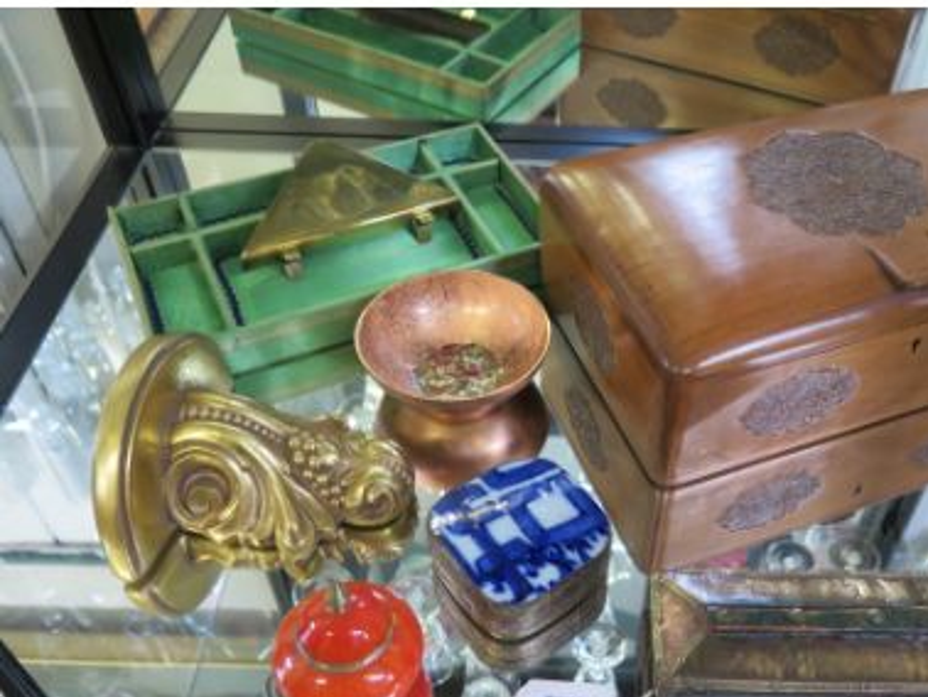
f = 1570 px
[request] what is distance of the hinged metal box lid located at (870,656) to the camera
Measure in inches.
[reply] Approx. 28.8 inches
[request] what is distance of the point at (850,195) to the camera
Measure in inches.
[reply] Approx. 31.8 inches
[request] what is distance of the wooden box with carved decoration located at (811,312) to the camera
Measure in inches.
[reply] Approx. 29.5 inches
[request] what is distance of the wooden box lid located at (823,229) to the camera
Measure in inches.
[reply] Approx. 31.0 inches
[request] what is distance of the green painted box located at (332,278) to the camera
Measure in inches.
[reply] Approx. 36.8 inches
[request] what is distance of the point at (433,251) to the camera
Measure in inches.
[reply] Approx. 37.8 inches
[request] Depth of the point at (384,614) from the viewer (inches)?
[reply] Approx. 29.7 inches
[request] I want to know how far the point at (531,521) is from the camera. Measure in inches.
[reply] Approx. 30.1 inches
